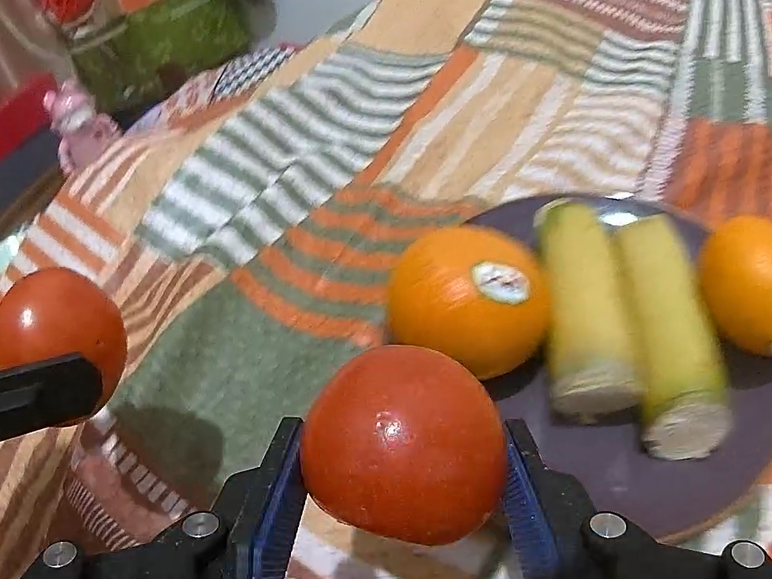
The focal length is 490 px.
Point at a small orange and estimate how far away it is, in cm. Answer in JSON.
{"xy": [468, 292], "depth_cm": 17.5}
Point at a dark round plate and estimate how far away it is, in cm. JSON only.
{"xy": [669, 498], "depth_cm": 15.2}
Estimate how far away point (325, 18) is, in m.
1.34
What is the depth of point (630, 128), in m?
0.31
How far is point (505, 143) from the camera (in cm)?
32.6
